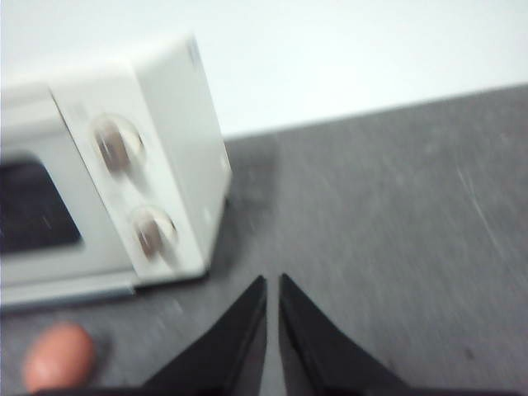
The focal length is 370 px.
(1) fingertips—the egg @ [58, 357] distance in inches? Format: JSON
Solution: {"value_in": 9.4}
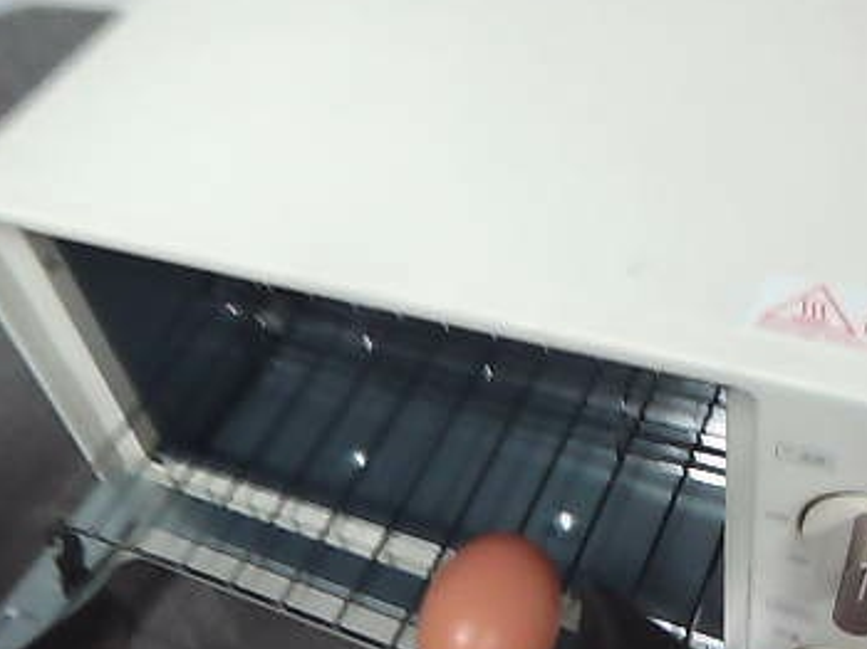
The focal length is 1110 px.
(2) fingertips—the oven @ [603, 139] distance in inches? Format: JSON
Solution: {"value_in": 10.0}
